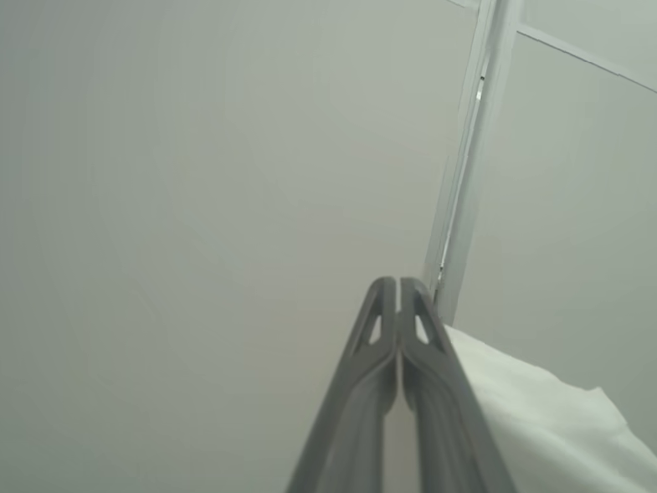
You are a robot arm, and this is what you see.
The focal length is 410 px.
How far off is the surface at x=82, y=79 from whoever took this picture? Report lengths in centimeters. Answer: Around 53.9 cm.
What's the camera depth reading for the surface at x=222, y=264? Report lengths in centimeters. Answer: Around 55.5 cm.
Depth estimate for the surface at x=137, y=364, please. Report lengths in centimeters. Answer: Around 54.9 cm.
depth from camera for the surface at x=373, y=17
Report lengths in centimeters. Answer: Around 56.0 cm.
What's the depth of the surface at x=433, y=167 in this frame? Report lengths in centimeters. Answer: Around 57.0 cm.
